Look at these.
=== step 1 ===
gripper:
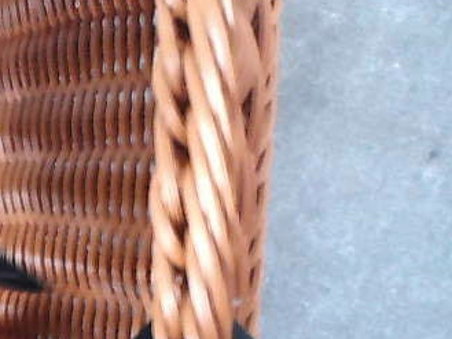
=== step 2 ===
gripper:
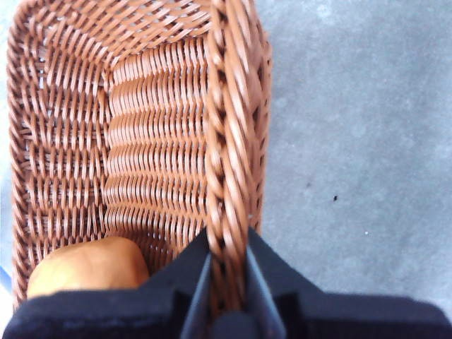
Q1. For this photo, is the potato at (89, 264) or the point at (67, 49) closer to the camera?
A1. Should be the potato at (89, 264).

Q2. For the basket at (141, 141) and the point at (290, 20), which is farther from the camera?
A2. It would be the point at (290, 20).

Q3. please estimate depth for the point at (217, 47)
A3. I'd estimate 10.3 centimeters.

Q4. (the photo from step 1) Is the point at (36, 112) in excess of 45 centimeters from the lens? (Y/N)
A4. N.

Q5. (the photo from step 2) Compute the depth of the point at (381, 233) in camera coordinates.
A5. 24.6 centimeters, roughly.

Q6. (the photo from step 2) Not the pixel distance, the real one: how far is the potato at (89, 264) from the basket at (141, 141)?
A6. It's about 8.2 centimeters.

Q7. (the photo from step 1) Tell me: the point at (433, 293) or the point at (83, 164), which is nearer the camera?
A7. The point at (83, 164) is in front.

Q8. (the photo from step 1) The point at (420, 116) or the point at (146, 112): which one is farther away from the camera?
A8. Farther: the point at (420, 116)

